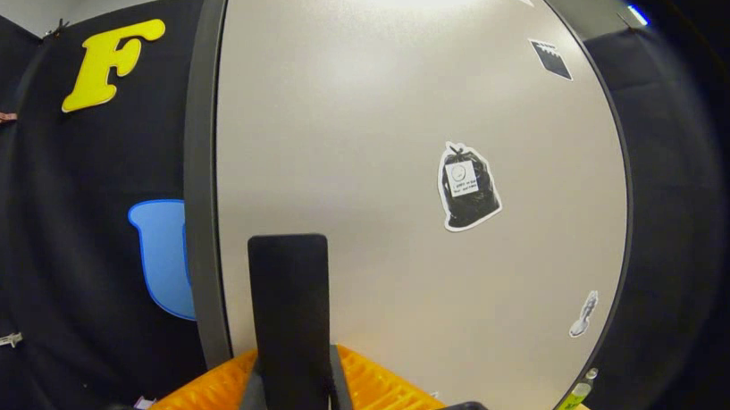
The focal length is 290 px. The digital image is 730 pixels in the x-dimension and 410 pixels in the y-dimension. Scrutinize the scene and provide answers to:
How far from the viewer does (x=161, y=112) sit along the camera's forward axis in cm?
54.3

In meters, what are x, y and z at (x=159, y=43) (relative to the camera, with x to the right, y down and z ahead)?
(-0.519, -0.536, 0.536)

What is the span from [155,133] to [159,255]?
0.331m

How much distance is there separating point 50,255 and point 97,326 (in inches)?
9.32

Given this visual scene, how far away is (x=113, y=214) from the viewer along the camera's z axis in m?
0.478

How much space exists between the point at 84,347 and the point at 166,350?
244 millimetres

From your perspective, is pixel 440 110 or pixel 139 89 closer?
pixel 440 110

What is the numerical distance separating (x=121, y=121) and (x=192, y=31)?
1.174 feet

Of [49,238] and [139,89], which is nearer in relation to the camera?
[49,238]

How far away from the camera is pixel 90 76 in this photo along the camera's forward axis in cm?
45.4

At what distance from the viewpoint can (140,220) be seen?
1.653 ft

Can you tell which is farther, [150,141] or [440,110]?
[150,141]

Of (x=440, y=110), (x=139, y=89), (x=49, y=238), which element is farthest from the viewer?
(x=139, y=89)

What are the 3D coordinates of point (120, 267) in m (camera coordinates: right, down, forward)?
(-0.533, 0.155, 0.466)

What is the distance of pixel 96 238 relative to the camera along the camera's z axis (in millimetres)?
448

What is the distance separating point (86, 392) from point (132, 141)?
0.805 meters

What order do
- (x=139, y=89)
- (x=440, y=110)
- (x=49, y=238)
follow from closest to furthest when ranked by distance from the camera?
(x=440, y=110) < (x=49, y=238) < (x=139, y=89)

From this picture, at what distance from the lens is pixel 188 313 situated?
0.491 m

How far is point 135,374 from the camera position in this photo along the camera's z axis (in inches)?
16.64

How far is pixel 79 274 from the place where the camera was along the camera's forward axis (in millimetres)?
407

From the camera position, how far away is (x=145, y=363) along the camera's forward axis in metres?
0.444

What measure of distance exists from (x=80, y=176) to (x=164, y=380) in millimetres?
617

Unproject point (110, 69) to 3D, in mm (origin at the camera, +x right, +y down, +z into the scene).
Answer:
(-645, -454, 479)
